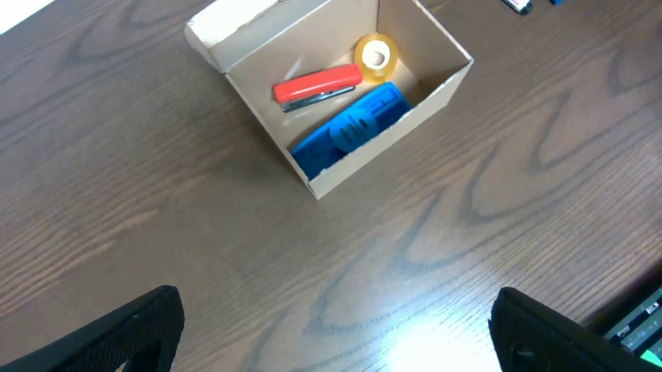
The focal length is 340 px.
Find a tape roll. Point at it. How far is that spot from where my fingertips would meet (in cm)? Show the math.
Where the fingertips would meet: pixel (330, 305), depth: about 9.5 cm
Tape roll: pixel (375, 53), depth: about 40.1 cm
Forward = object depth - fingertip depth = 40.1 - 9.5 = 30.6 cm
Right of the fingertips: about 5.2 cm
Down from the fingertips: about -19.3 cm
Distance = sqrt(forward^2 + right^2 + down^2) = sqrt(30.6^2 + 5.2^2 + (-19.3)^2) = 36.5 cm
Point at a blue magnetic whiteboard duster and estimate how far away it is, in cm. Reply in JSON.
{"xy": [378, 110], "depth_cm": 37.6}
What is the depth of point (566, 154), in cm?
37.9
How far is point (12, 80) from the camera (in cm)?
44.1
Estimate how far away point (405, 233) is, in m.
0.37
